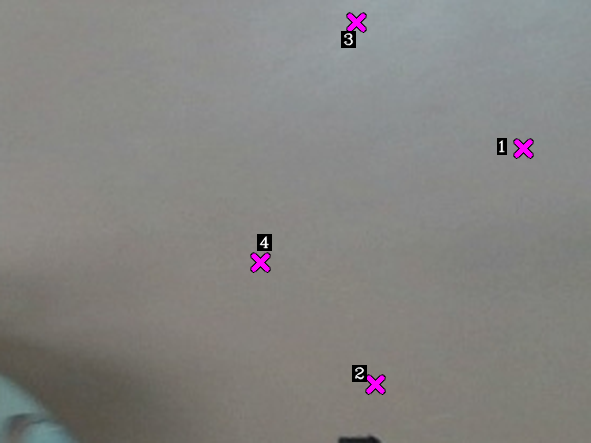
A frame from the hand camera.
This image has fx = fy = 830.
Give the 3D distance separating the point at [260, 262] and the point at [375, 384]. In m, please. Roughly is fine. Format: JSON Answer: {"value_m": 0.10}
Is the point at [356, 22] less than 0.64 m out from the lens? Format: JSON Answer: {"value": true}
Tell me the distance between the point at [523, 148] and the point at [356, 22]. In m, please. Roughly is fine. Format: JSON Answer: {"value_m": 0.12}
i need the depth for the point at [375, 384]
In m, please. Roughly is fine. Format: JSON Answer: {"value_m": 0.50}
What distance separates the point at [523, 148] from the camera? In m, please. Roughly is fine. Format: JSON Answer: {"value_m": 0.50}
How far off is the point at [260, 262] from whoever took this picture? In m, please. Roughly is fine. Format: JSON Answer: {"value_m": 0.48}
